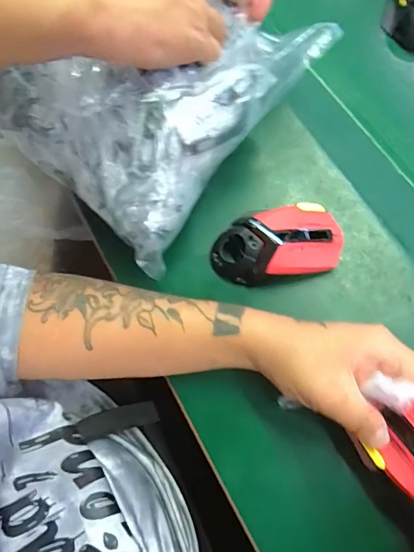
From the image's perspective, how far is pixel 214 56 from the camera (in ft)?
1.074

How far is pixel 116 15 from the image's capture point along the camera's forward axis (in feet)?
0.839

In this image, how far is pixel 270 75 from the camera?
35.4 cm

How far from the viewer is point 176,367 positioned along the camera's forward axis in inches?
13.59

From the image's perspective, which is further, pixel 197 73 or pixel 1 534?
pixel 197 73

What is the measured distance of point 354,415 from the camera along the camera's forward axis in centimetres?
28.3

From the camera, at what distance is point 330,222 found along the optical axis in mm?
370

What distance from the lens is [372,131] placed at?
0.415m

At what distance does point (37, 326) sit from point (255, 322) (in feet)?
0.559

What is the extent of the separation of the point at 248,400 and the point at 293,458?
0.058m

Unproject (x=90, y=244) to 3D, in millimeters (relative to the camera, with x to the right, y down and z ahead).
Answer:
(-169, -46, 605)

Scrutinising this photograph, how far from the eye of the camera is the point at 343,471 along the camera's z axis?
33.1cm

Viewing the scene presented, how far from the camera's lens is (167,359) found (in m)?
0.339

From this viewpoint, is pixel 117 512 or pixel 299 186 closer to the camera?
pixel 117 512

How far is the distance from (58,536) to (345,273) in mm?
306

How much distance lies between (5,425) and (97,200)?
189 mm

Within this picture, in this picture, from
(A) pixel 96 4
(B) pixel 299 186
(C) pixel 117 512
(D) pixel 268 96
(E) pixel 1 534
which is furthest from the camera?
(B) pixel 299 186

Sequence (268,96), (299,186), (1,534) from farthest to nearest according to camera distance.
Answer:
(299,186) > (268,96) > (1,534)

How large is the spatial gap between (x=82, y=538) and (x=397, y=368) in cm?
25.5

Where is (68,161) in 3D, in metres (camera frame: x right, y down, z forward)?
(-0.121, -0.101, 0.365)

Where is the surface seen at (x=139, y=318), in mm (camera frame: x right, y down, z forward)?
(-53, 33, 331)

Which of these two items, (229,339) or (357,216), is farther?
(357,216)

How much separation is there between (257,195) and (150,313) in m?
0.169
